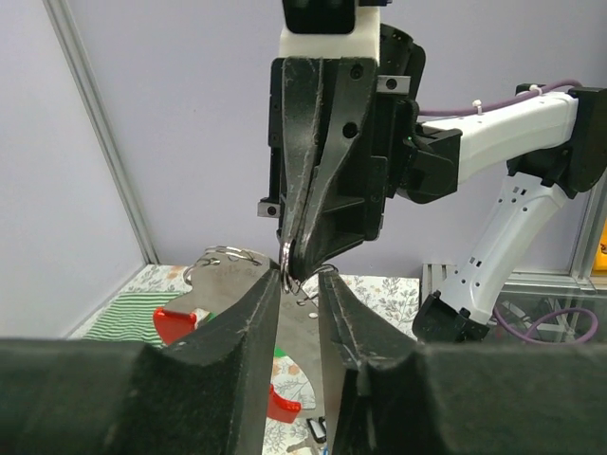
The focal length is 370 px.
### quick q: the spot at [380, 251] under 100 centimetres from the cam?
Yes.

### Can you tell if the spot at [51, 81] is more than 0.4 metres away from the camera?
Yes.

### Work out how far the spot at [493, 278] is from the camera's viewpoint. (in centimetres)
~46.2 centimetres.

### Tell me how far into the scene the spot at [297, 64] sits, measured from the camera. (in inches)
~7.6 inches.

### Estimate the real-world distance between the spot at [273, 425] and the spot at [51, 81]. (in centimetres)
~79.7 centimetres.

